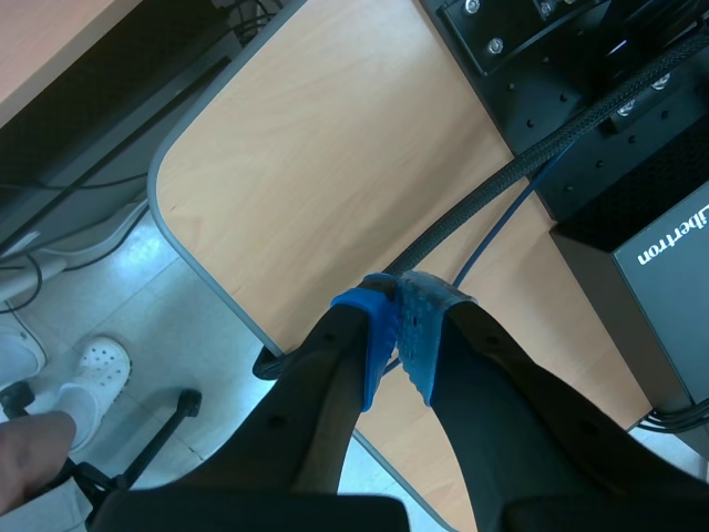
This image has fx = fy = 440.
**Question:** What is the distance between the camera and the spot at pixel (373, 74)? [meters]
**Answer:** approx. 0.30m

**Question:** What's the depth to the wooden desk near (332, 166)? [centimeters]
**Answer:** approx. 31cm

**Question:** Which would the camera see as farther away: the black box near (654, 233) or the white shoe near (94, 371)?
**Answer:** the white shoe

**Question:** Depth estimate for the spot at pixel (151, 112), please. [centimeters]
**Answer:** approx. 49cm

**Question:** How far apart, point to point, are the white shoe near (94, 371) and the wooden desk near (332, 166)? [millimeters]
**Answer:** approx. 946mm

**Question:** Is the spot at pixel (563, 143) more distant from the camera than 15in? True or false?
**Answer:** false

